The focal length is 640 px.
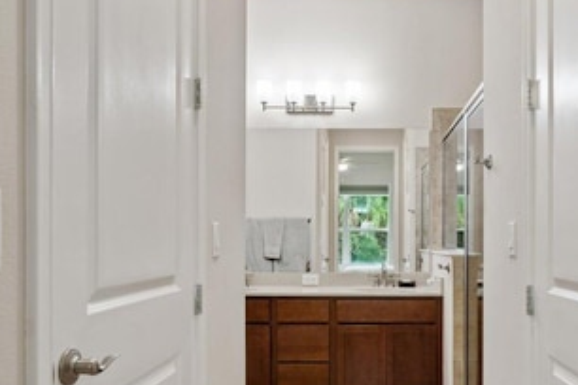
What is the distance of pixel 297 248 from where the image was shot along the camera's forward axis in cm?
431

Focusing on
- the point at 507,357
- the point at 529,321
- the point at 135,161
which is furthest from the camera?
the point at 507,357

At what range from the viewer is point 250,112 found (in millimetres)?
4487

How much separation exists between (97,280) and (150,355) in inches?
13.2

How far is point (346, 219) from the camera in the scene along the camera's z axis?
4.26 meters

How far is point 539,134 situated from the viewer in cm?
169

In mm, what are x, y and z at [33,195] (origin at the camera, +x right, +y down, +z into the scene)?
(-364, 7, 968)

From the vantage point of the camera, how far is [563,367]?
145cm

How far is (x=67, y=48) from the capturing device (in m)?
1.08

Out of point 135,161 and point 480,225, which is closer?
point 135,161

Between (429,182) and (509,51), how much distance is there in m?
2.10

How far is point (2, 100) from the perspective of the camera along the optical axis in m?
0.93

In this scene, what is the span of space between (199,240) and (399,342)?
217 centimetres

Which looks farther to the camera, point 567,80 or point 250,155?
point 250,155

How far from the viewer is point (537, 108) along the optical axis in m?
1.71

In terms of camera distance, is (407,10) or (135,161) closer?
(135,161)

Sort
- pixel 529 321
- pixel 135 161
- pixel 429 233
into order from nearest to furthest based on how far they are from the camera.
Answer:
pixel 135 161, pixel 529 321, pixel 429 233

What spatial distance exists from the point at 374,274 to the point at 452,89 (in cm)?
137

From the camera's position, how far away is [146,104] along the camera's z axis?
1445mm

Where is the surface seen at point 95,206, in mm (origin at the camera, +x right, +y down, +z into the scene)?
(-337, 28, 1174)

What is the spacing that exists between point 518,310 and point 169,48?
1.24m

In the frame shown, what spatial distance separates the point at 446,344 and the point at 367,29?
2.20 m

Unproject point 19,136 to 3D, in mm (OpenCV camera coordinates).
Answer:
(-378, -76, 965)
